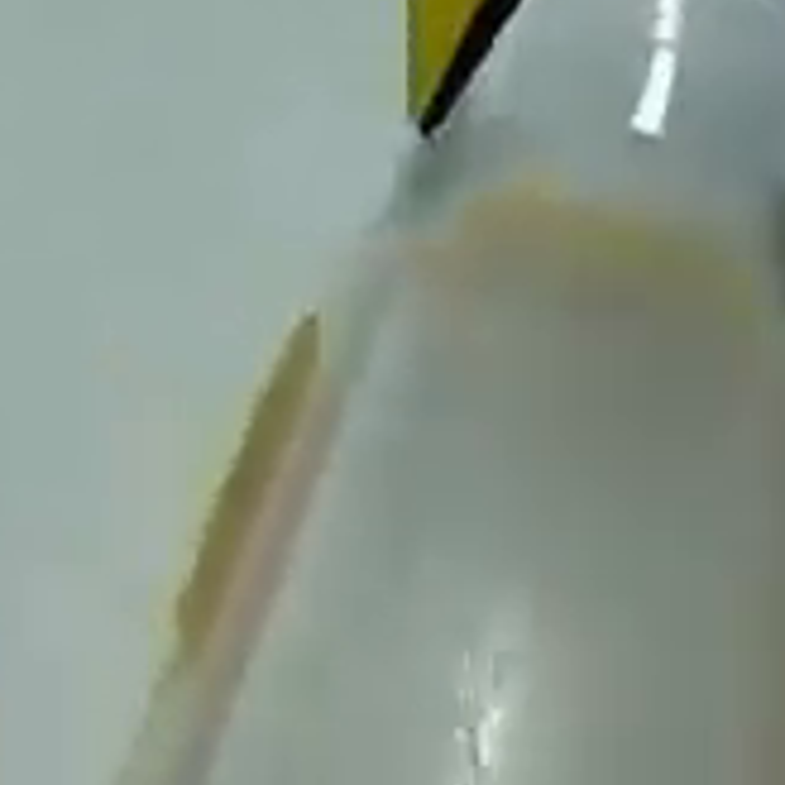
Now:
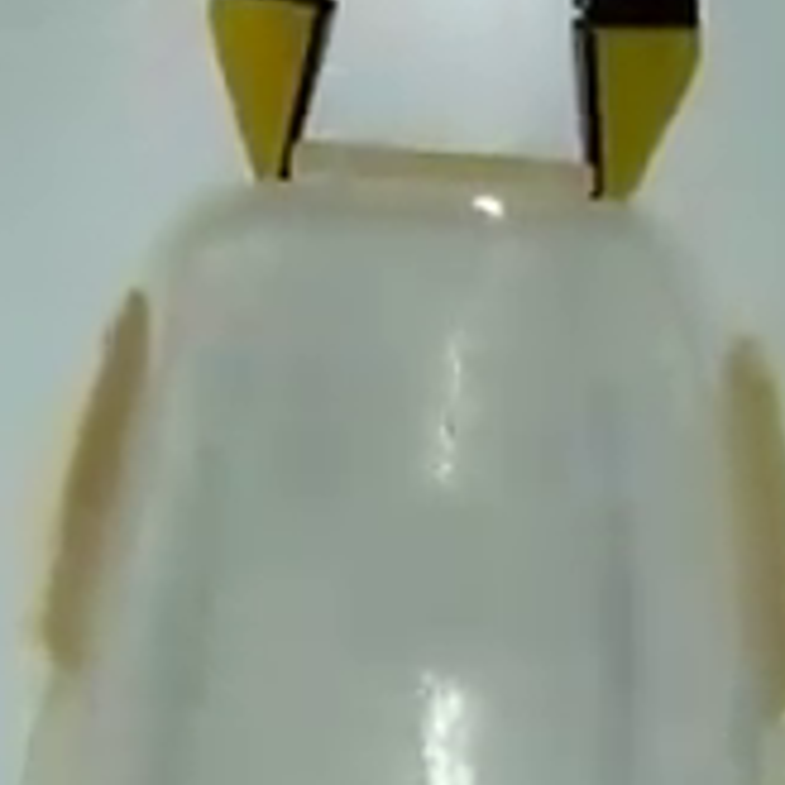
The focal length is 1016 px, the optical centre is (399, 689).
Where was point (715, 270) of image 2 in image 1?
out of view
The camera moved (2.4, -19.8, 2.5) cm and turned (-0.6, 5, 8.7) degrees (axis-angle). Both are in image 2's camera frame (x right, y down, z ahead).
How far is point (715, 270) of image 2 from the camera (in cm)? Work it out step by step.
Match in image 1: out of view, so can't triangulate
Estimated depth ≈ 29.6 cm
